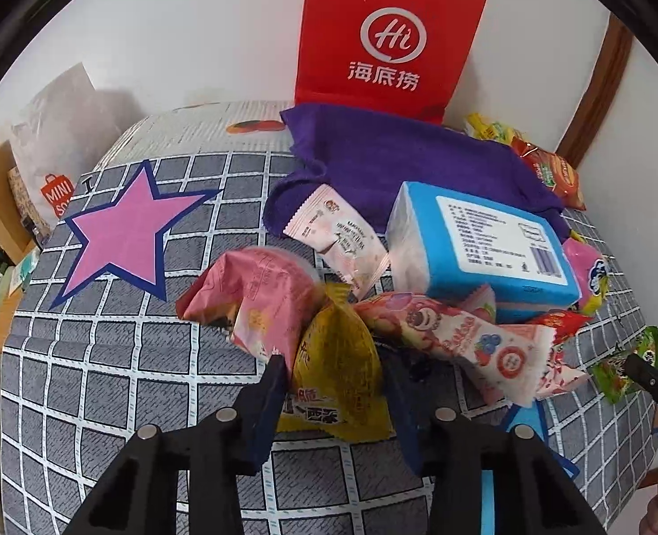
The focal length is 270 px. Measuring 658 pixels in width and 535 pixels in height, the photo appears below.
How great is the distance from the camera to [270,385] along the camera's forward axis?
0.285ft

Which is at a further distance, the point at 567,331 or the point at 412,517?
the point at 567,331

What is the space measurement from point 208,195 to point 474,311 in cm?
23.3

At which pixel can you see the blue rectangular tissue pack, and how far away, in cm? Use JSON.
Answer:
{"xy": [486, 246], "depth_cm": 15.4}

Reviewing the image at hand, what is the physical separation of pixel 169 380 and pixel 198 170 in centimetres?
21.1

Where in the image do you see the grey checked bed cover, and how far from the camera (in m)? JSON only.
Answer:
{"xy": [116, 384], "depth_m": 0.121}

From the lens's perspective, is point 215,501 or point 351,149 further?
point 351,149

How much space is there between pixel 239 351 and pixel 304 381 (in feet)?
0.226

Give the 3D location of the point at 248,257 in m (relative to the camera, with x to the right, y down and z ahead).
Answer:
(-0.037, -0.005, 0.122)

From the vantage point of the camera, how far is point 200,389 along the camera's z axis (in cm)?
13.4

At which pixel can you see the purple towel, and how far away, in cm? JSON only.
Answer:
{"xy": [406, 170], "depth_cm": 29.7}

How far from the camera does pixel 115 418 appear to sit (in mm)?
108

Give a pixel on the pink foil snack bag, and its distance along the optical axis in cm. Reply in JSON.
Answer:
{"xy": [255, 303], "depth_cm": 11.9}

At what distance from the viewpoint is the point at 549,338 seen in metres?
0.095

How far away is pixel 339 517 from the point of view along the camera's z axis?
9.5 centimetres

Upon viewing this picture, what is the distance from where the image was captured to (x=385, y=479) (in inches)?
4.36

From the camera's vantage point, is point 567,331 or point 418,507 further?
point 567,331

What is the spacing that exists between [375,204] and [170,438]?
193mm

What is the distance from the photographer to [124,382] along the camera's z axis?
12.4 centimetres

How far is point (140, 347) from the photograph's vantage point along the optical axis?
140 millimetres

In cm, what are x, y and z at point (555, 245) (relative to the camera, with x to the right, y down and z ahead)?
(19.2, -2.4, 17.4)
